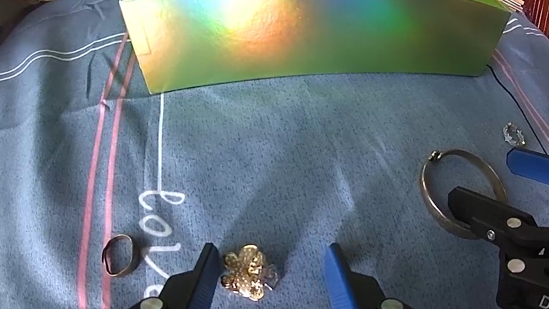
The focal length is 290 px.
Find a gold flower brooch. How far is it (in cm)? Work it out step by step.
Pixel: (249, 272)
Opposite edges: (229, 290), (265, 255)
Apparent size = √((265 - 229)² + (290 - 255)²) = 50 px
True size ≈ 2.2 cm
Depth = focal length × true size / apparent size = 290 × 2.2 / 50 = 12.8 cm
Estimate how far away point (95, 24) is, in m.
0.252
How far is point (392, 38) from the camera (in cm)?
16.6
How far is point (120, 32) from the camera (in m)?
0.232
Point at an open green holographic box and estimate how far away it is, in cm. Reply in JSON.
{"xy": [309, 32], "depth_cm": 15.8}
